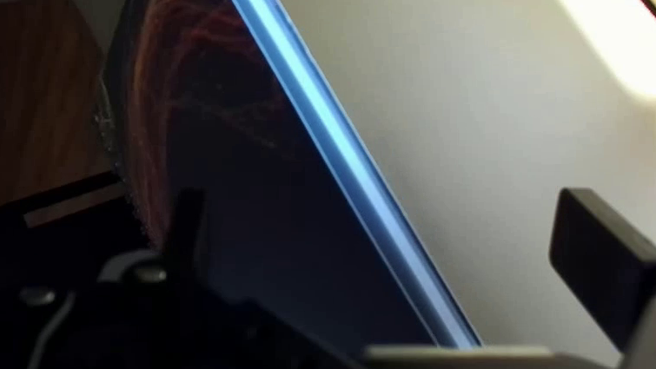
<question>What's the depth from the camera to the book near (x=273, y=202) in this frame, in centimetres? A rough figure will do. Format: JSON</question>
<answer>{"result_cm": 21}</answer>
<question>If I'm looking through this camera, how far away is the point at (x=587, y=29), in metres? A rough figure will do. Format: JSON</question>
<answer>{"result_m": 0.33}</answer>
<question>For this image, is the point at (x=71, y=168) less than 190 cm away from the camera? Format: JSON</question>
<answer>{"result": false}</answer>
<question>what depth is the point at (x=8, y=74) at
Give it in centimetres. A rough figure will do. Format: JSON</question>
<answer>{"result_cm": 273}</answer>
